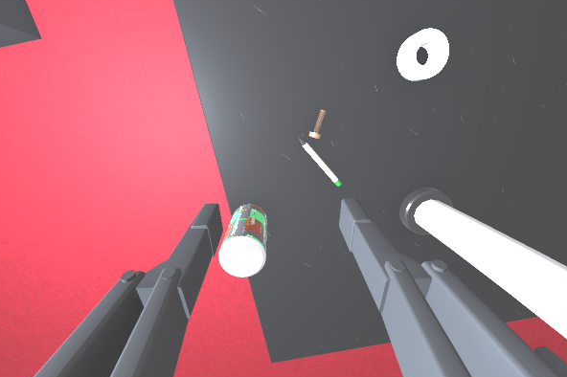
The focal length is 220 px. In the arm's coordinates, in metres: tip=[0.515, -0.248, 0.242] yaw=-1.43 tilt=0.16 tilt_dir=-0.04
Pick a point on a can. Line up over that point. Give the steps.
Can: at (244, 242)
Spot straight below the gripper: (273, 151)
Gap right in the image ≈ -0.046 m
Gap up in the image ≈ -0.104 m
Image right, in the arm's axes = (cos(yaw), sin(yaw)) = (cos(-1.43), sin(-1.43)) = (0.140, -0.990)
Image up, in the arm's axes = (-sin(yaw), cos(yaw)) = (0.990, 0.140)
Move = gap right * image right + gap up * image up = -0.046 * (0.140, -0.990) + (-0.104) * (0.990, 0.140) = (-0.109, 0.031) m
Target = tip + move = (0.515, -0.248) + (-0.109, 0.031) = (0.406, -0.217) m
Distance to move = sqrt((-0.109)^2 + 0.031^2) = 0.113 m
Lined up already (within 0.02 m)? 0.113 >= 0.02, so no
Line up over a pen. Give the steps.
Pen: at (320, 163)
Spot straight below the gripper: (273, 151)
Gap right in the image ≈ 0.080 m
Gap up in the image ≈ -0.024 m
Image right, in the arm's axes = (cos(yaw), sin(yaw)) = (cos(-1.43), sin(-1.43)) = (0.140, -0.990)
Image up, in the arm's axes = (-sin(yaw), cos(yaw)) = (0.990, 0.140)
Move = gap right * image right + gap up * image up = 0.080 * (0.140, -0.990) + (-0.024) * (0.990, 0.140) = (-0.013, -0.083) m
Target = tip + move = (0.515, -0.248) + (-0.013, -0.083) = (0.502, -0.331) m
Distance to move = sqrt((-0.013)^2 + (-0.083)^2) = 0.084 m
Lined up already (within 0.02 m)? 0.084 >= 0.02, so no
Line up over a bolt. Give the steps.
Bolt: at (318, 125)
Spot straight below the gripper: (273, 151)
Gap right in the image ≈ 0.077 m
Gap up in the image ≈ 0.042 m
Image right, in the arm's axes = (cos(yaw), sin(yaw)) = (cos(-1.43), sin(-1.43)) = (0.140, -0.990)
Image up, in the arm's axes = (-sin(yaw), cos(yaw)) = (0.990, 0.140)
Move = gap right * image right + gap up * image up = 0.077 * (0.140, -0.990) + 0.042 * (0.990, 0.140) = (0.052, -0.070) m
Target = tip + move = (0.515, -0.248) + (0.052, -0.070) = (0.567, -0.318) m
Distance to move = sqrt(0.052^2 + (-0.070)^2) = 0.087 m
Lined up already (within 0.02 m)? 0.087 >= 0.02, so no
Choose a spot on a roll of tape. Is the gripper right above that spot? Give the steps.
Roll of tape: at (433, 49)
Spot straight below the gripper: (273, 151)
Gap right in the image ≈ 0.255 m
Gap up in the image ≈ 0.150 m
Image right, in the arm's axes = (cos(yaw), sin(yaw)) = (cos(-1.43), sin(-1.43)) = (0.140, -0.990)
Image up, in the arm's axes = (-sin(yaw), cos(yaw)) = (0.990, 0.140)
Move = gap right * image right + gap up * image up = 0.255 * (0.140, -0.990) + 0.150 * (0.990, 0.140) = (0.184, -0.231) m
Target = tip + move = (0.515, -0.248) + (0.184, -0.231) = (0.699, -0.479) m
Distance to move = sqrt(0.184^2 + (-0.231)^2) = 0.295 m
Lined up (within 0.02 m)? 0.295 >= 0.02, so no
